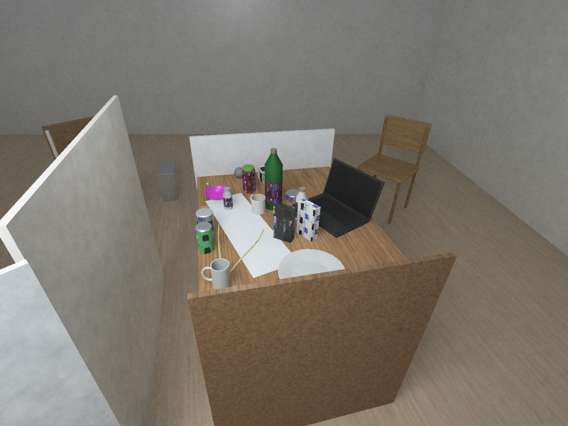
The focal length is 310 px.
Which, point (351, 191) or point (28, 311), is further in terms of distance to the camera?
point (351, 191)

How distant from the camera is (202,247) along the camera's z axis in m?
1.265

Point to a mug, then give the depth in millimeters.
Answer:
(219, 276), 1081 millimeters

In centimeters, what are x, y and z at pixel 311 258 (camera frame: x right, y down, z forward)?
(11.1, 18.7, 126.9)

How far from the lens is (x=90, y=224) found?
1048 millimetres

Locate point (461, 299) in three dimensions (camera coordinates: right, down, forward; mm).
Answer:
(1220, 599, 2143)

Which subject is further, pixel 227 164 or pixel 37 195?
pixel 227 164

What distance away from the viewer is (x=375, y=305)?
3.539 feet

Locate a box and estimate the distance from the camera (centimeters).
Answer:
(307, 219), 133.8 centimeters

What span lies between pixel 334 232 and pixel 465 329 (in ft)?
4.009

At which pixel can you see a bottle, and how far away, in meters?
(227, 199), 1.540 meters

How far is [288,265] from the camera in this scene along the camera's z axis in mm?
1226

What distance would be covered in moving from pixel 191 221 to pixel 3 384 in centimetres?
229.8

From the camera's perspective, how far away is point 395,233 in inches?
108.81

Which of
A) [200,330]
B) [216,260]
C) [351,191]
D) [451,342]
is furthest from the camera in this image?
[451,342]

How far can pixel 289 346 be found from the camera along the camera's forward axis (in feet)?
3.571

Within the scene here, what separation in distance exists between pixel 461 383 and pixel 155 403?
1.585 meters

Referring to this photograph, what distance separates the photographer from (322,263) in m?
1.249

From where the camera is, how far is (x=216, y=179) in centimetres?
184.5

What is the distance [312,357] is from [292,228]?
506 mm
